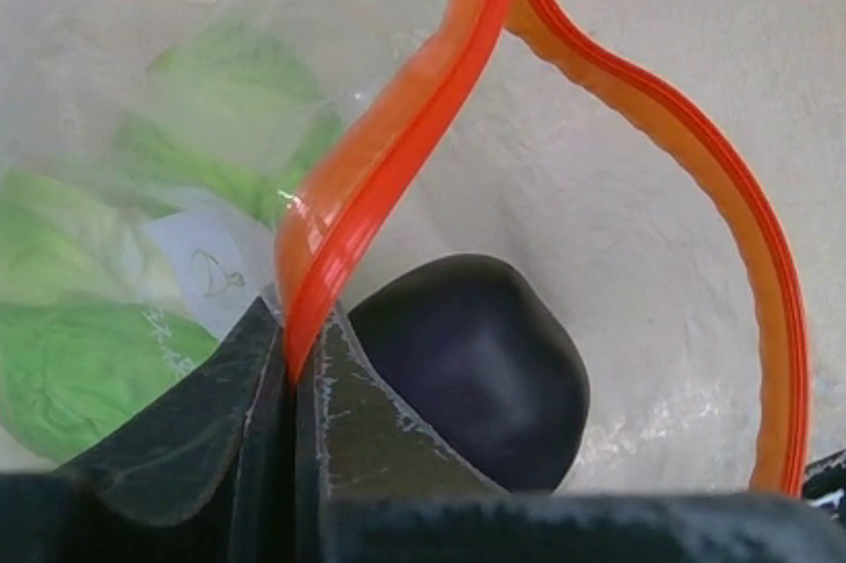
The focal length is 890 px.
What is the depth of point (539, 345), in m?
0.25
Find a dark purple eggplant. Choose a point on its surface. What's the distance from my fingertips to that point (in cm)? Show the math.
Where the fingertips would meet: pixel (303, 304), depth: about 14.8 cm
Dark purple eggplant: pixel (467, 343), depth: about 24.6 cm
Ahead = object depth - fingertip depth = 24.6 - 14.8 = 9.8 cm
Right of the fingertips: about 4.0 cm
Down from the fingertips: about 2.7 cm
Total distance = sqrt(ahead^2 + right^2 + down^2) = sqrt(9.8^2 + 4.0^2 + 2.7^2) = 10.9 cm
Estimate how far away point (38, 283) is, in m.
0.32
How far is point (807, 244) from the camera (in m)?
0.39
